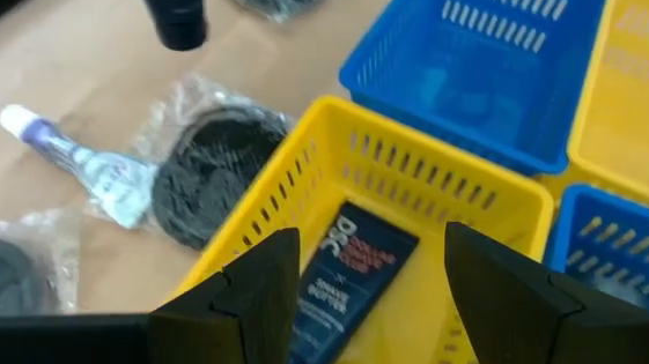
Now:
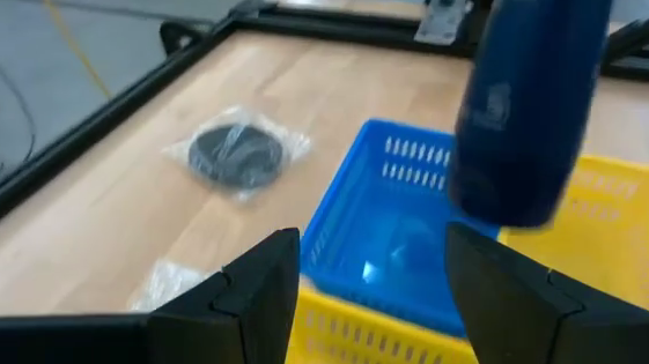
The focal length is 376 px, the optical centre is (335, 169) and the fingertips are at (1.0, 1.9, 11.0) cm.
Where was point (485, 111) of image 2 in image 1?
out of view
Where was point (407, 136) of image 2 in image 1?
out of view
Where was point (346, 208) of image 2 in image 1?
[399, 39]
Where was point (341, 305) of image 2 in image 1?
[380, 120]
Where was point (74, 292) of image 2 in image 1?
[90, 98]
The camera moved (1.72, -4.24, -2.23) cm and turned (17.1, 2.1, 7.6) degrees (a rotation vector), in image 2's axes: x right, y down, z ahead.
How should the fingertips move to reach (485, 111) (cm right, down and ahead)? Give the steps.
Same point in image 1: out of view, so can't triangulate
Depth by eye ≈ 9.3 cm
Right of the camera = (x − centre x) × depth ÷ focal length = (485 − 335) × 9.3 ÷ 376 = 3.7 cm
Down from the camera = (y − centre y) × depth ÷ focal length = (111 − 169) × 9.3 ÷ 376 = -1.4 cm
From the fingertips = (right, down, depth) − fingertips = (3.7, -1.4, 9.3) − (1.0, 1.9, 11.0) = (2.7, -3.3, -1.7) cm
If I closed now, would that point be between the fingertips? no
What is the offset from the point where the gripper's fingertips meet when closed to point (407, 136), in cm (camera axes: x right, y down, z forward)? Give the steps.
Same point in image 1: out of view, so can't triangulate
Depth by eye ≈ 30.6 cm
Right of the camera = (x − centre x) × depth ÷ focal length = (407 − 335) × 30.6 ÷ 376 = 5.9 cm
Down from the camera = (y − centre y) × depth ÷ focal length = (136 − 169) × 30.6 ÷ 376 = -2.7 cm
From the fingertips = (right, down, depth) − fingertips = (5.9, -2.7, 30.6) − (1.0, 1.9, 11.0) = (4.9, -4.6, 19.6) cm
If I closed now, would that point be between the fingertips? no
